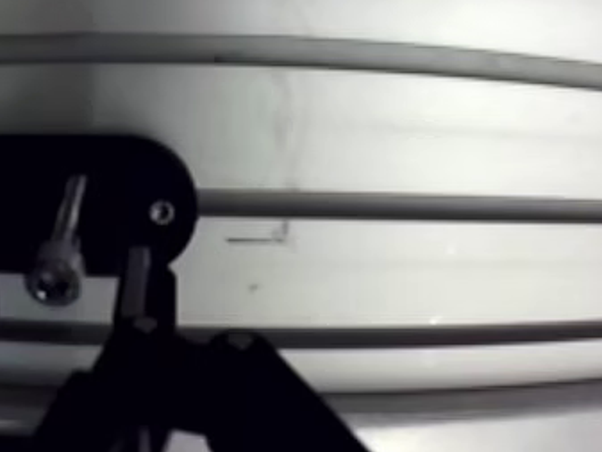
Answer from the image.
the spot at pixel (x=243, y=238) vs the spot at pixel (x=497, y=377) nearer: spot at pixel (x=243, y=238)
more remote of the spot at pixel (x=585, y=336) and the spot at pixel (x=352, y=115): spot at pixel (x=585, y=336)
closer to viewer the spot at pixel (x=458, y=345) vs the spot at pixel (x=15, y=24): spot at pixel (x=15, y=24)
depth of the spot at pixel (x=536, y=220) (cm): 24.5
